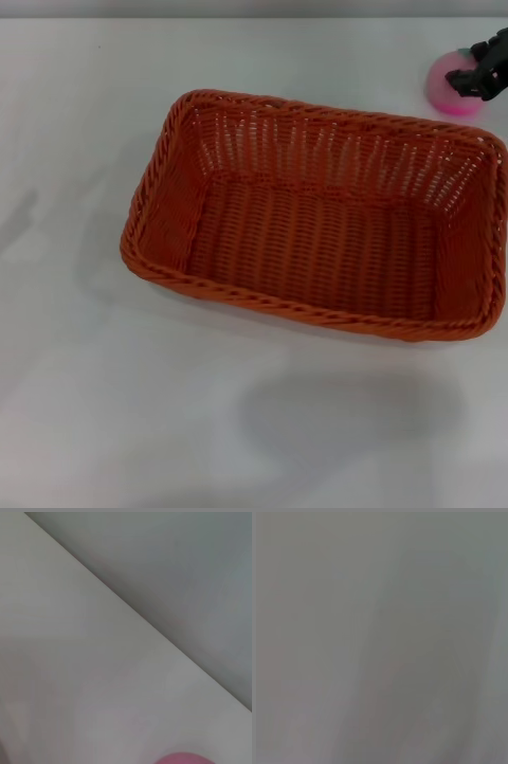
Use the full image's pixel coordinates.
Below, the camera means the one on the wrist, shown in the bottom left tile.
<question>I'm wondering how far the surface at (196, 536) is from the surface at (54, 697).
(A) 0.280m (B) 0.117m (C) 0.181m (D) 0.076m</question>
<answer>(C)</answer>
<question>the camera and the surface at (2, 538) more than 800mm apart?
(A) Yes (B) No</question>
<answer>(B)</answer>
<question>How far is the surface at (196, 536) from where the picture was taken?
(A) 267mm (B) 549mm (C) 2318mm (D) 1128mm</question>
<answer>(A)</answer>
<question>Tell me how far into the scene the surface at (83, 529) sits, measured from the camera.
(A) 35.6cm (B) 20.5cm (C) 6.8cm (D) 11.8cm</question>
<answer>(A)</answer>
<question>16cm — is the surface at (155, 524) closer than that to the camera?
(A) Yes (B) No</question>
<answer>(B)</answer>
